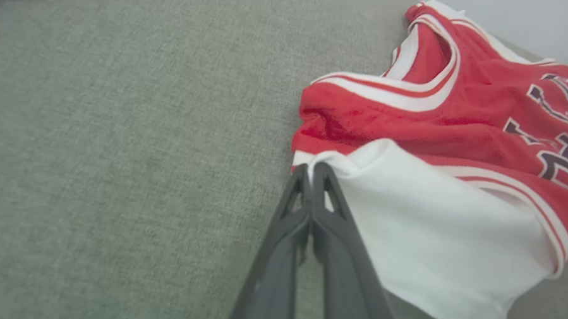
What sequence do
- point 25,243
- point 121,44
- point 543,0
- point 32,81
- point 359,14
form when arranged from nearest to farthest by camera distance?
point 25,243
point 32,81
point 121,44
point 359,14
point 543,0

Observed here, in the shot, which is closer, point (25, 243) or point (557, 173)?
point (25, 243)

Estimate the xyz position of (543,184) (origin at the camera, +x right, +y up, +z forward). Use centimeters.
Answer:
(13.9, -1.3, 15.0)

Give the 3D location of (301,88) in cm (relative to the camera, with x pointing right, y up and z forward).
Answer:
(1.1, 4.3, 18.5)

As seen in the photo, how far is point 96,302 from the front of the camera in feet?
0.365

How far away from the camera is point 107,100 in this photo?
149 mm

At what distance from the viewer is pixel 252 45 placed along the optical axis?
0.642ft

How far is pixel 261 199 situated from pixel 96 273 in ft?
0.228

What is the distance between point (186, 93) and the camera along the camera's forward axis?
0.532ft

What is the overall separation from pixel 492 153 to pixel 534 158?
0.032 meters

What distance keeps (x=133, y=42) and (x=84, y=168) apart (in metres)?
0.080

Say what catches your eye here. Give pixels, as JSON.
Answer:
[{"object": "white panel", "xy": [439, 228]}]

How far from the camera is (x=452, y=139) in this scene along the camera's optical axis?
170mm

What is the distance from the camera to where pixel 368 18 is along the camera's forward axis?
0.870 feet

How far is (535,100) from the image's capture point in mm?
206

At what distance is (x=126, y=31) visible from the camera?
0.175m

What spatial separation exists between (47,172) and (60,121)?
0.025 metres

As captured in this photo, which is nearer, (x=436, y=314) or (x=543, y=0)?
(x=436, y=314)
